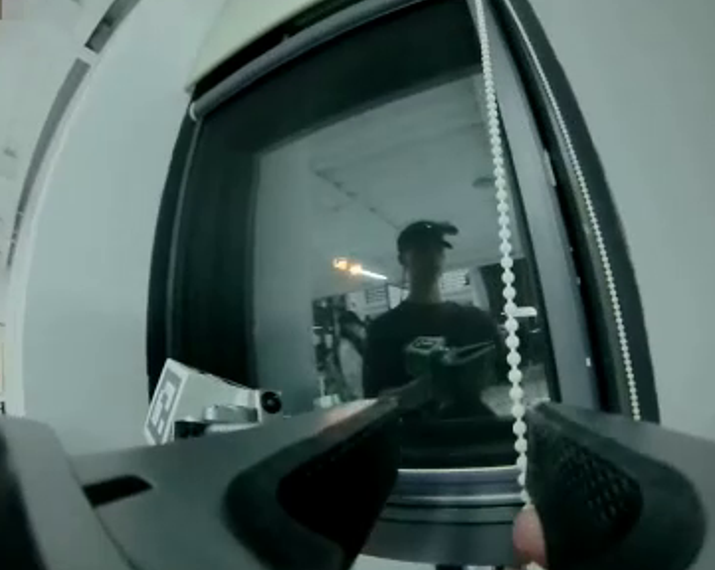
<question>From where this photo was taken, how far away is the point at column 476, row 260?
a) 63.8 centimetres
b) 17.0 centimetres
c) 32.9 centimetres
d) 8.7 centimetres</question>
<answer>c</answer>
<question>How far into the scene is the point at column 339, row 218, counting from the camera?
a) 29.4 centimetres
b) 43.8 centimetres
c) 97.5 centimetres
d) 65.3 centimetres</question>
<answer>b</answer>
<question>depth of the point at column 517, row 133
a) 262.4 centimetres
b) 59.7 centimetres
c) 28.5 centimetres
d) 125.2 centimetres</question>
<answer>c</answer>
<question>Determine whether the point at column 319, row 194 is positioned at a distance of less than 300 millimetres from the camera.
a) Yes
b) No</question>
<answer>b</answer>
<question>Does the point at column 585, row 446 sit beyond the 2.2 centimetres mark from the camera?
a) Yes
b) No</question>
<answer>a</answer>
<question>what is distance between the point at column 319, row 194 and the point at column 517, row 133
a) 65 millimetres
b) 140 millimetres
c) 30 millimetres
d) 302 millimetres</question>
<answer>d</answer>
